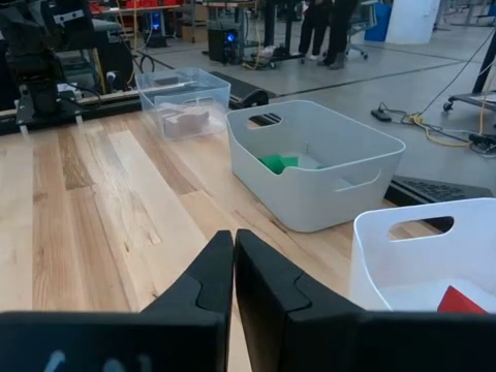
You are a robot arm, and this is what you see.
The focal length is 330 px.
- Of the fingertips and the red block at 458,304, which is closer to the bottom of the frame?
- The red block at 458,304 is closer to the bottom edge than the fingertips.
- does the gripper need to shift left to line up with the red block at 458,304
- No.
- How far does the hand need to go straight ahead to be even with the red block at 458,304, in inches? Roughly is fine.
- About 4 in along the axis.
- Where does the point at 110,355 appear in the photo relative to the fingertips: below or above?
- The point at 110,355 appears below the fingertips in the photo.
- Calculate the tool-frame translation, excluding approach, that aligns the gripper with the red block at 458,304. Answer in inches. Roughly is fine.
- Move 7 in to the right and 4 in down.
